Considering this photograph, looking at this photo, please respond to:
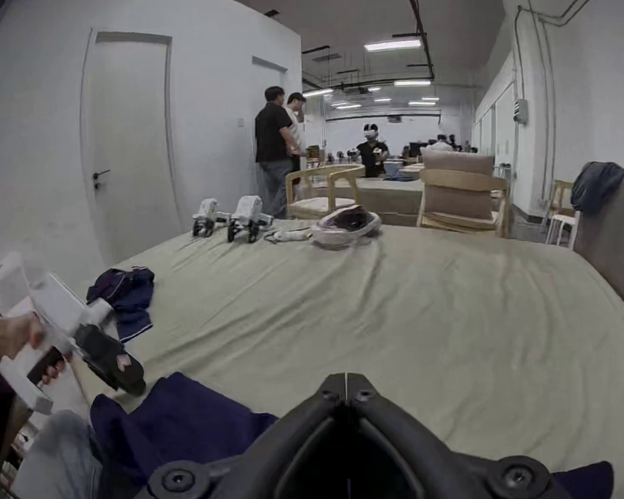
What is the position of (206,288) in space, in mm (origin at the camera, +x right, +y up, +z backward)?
(-296, -103, -650)

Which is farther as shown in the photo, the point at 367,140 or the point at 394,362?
the point at 367,140

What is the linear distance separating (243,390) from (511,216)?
2.213 metres

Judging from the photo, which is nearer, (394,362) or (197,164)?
(394,362)

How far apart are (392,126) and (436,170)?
6.817 m

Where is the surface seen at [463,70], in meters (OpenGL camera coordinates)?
(4.354, 5.731, -5.330)

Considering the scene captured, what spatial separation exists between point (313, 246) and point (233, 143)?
2.360m

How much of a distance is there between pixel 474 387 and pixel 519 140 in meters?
4.513

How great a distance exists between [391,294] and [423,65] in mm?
8768

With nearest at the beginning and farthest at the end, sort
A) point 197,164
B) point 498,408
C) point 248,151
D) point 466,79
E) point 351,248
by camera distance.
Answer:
1. point 498,408
2. point 351,248
3. point 197,164
4. point 248,151
5. point 466,79

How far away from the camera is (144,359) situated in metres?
0.388

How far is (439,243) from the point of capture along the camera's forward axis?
79.3cm

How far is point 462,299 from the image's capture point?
1.529ft

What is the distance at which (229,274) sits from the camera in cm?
72.1

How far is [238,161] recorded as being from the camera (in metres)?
2.778

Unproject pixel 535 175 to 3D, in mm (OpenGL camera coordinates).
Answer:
(3004, 1119, -2337)

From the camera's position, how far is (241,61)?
2426 mm

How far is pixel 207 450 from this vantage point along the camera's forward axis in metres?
0.219

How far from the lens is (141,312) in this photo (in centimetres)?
53.8

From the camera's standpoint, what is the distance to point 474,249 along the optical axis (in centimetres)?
72.6

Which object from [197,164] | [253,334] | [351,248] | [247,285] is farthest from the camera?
[197,164]

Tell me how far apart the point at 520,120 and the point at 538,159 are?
740 millimetres

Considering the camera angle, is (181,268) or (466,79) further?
(466,79)
